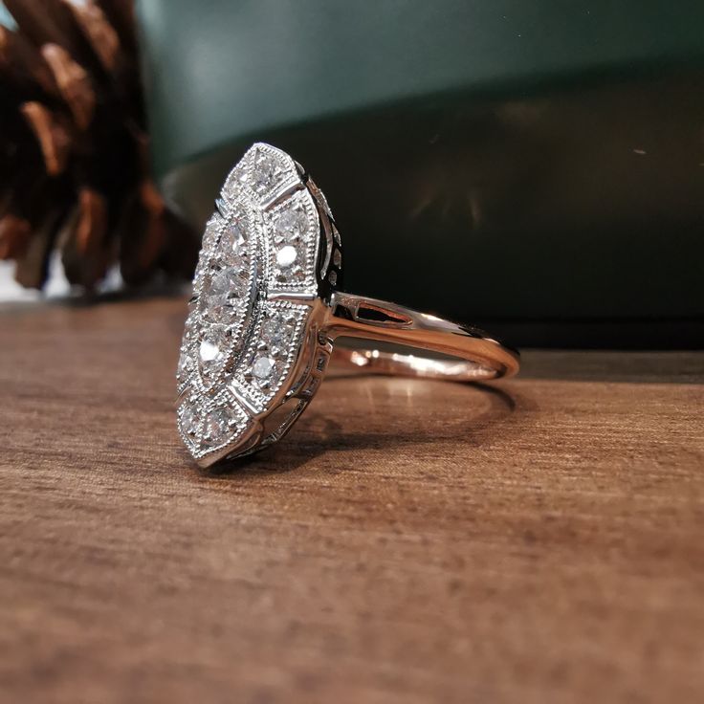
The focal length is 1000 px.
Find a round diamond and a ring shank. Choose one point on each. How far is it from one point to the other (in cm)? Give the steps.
Round diamond: at (222, 294), depth ≈ 6.4 cm
Ring shank: at (418, 337), depth ≈ 6.5 cm
Offset across the image ≈ 1.3 cm
Depth offset = 6.5 - 6.4 = 0.1 cm
Straight-line distance = √(offset across the image² + depth offset²) = √(1.3² + 0.1²) = 1.3 cm
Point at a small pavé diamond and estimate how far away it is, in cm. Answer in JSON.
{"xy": [212, 349], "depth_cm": 6.4}
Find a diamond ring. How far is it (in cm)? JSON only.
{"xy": [292, 316], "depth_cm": 6.0}
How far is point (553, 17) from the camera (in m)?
0.062
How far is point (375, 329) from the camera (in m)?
0.064
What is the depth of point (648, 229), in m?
0.068
